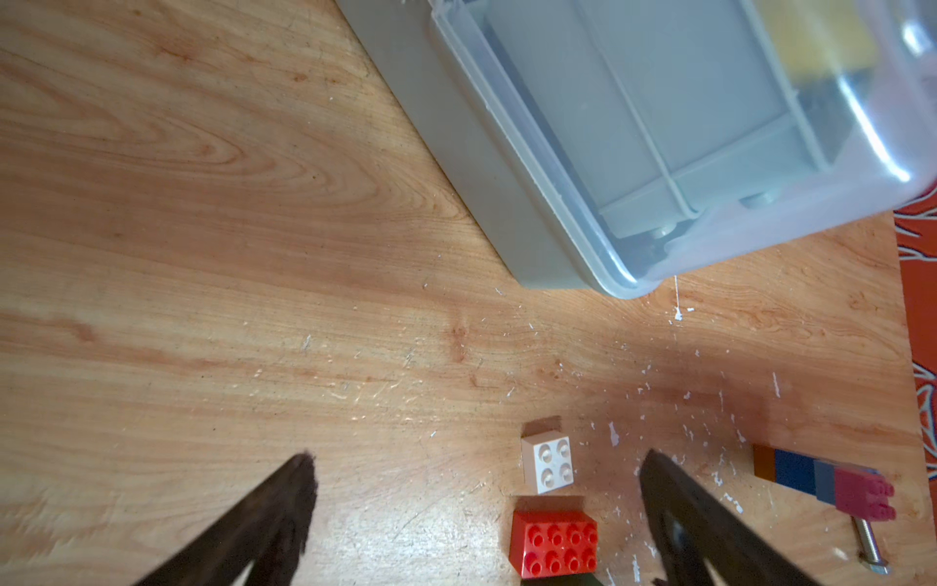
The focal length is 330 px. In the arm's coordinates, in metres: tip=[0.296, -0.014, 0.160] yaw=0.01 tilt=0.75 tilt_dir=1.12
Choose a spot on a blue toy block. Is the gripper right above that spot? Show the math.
Blue toy block: pixel (792, 465)
Where the gripper would land: (393, 400)
Gap right in the picture ≈ 0.379 m
Gap up in the picture ≈ -0.073 m
Picture right, in the arm's axes = (cos(yaw), sin(yaw)) = (cos(0.01), sin(0.01)) = (1.000, 0.010)
Picture up, in the arm's axes = (-sin(yaw), cos(yaw)) = (-0.010, 1.000)
Move = gap right × picture right + gap up × picture up = 0.379 × (1.000, 0.010) + (-0.073) × (-0.010, 1.000) = (0.380, -0.069) m
Target = tip + move = (0.296, -0.014) + (0.380, -0.069) = (0.676, -0.083) m
Distance to move = √(0.380² + (-0.069)²) = 0.386 m
Lined up (within 0.02 m)? 0.386 ≥ 0.02, so no
